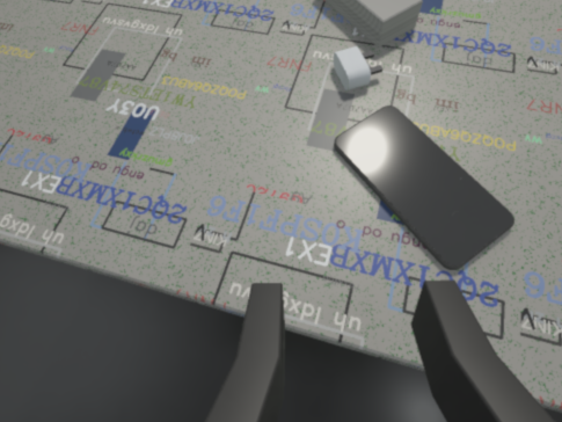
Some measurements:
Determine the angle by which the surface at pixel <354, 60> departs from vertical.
90°.

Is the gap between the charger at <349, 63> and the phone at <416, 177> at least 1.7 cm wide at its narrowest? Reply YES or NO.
YES.

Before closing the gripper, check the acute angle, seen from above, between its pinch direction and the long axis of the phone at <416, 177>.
56°.

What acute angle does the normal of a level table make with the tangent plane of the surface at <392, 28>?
0°.

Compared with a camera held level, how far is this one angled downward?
65°.

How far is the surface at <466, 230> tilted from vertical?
90°.

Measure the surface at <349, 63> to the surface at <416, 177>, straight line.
13.6 cm.

